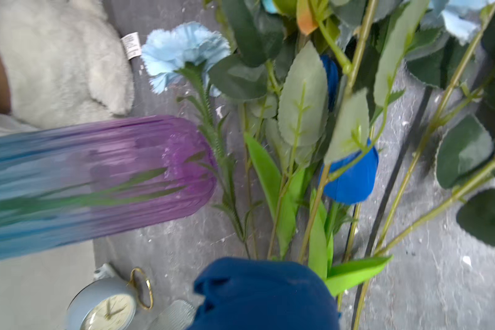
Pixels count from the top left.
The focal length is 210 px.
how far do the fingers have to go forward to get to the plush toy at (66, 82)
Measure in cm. 18.7
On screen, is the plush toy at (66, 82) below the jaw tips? no
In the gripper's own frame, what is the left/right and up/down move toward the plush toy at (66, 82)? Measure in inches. left by 9.2 / up by 2.8
